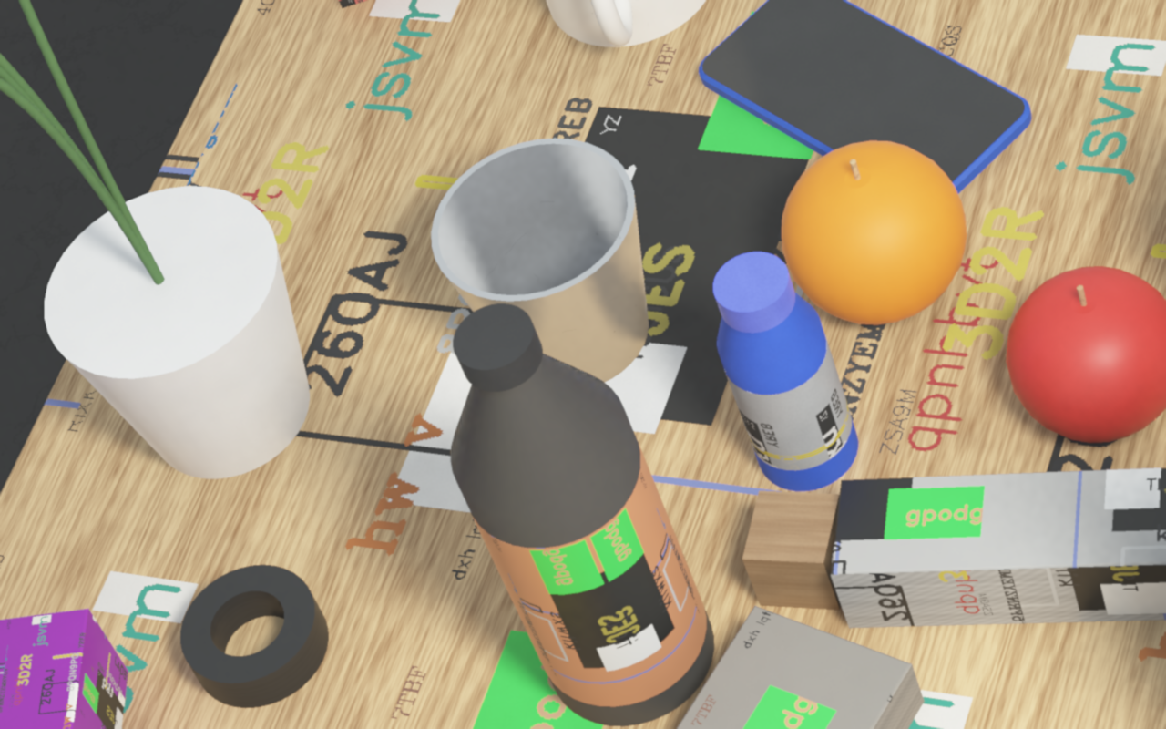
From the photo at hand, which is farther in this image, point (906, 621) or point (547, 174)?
point (547, 174)

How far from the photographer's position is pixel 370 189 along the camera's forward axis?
5.345 ft

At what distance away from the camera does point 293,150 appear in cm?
165.7

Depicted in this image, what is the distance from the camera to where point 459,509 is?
150.2 cm

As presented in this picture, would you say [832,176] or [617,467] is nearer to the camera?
[617,467]

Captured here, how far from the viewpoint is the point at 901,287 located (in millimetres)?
1462

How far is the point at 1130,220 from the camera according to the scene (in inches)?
59.32

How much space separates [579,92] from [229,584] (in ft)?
0.983

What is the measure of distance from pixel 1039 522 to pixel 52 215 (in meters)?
1.653

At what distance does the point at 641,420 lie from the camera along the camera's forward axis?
59.32 inches

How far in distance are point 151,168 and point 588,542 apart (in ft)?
5.381

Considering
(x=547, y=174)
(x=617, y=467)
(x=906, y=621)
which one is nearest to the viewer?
(x=617, y=467)

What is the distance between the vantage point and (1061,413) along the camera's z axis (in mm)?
1406

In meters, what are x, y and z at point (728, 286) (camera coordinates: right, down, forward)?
(0.057, -0.030, 1.393)

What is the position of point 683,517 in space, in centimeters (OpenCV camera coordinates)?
(4.1, 6.3, 147.0)

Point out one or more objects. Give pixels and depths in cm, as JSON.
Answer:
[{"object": "bottle", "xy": [576, 526], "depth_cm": 131.2}]

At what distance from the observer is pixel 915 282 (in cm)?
146.3

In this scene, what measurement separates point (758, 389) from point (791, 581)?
7.7cm
